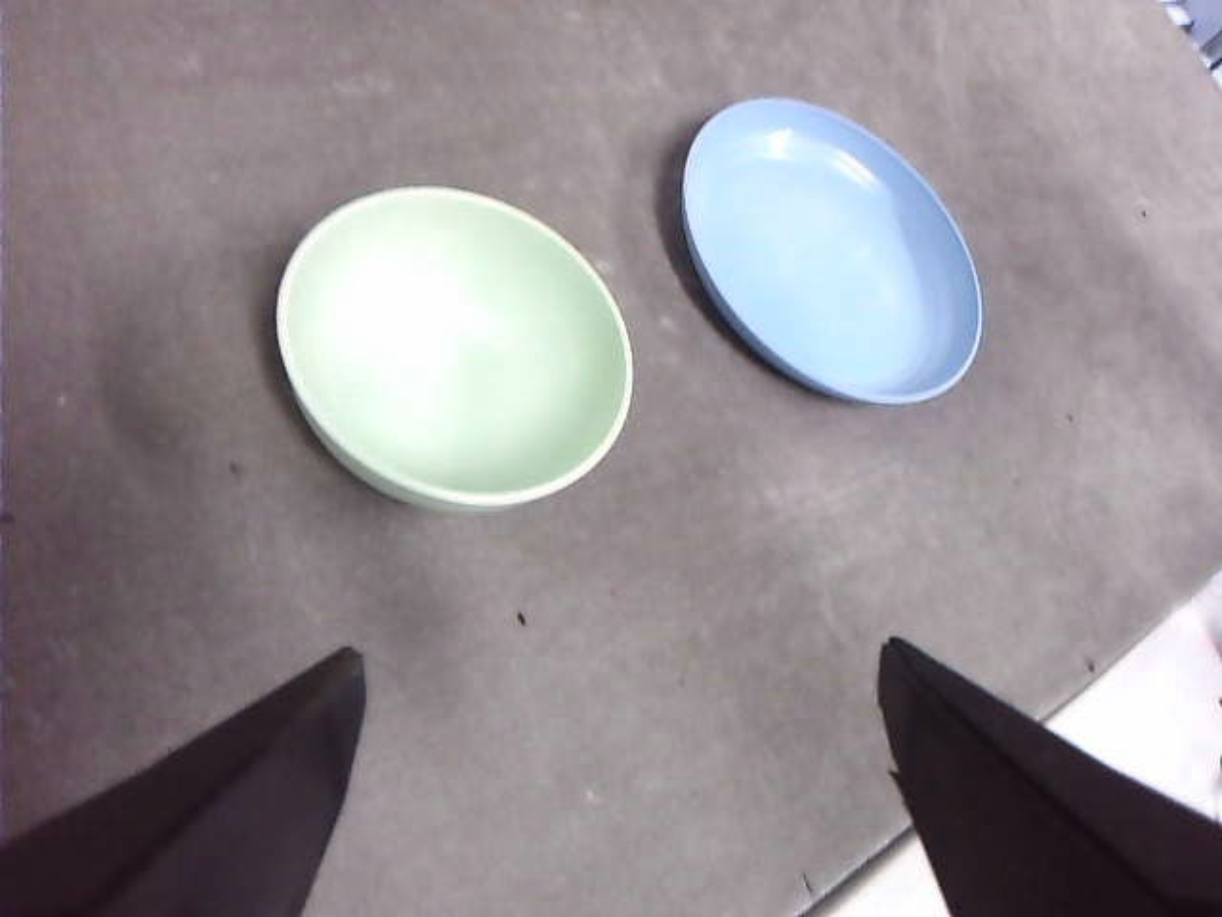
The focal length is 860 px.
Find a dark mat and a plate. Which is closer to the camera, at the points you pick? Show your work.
Dark mat: at (629, 629), depth ~ 37.2 cm
Plate: at (833, 251), depth ~ 52.2 cm
Depths: 37.2 < 52.2
Answer: dark mat
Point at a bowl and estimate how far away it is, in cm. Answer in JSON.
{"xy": [453, 348], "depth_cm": 38.1}
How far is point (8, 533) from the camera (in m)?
0.293
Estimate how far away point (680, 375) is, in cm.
44.1
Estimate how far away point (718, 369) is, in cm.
45.4
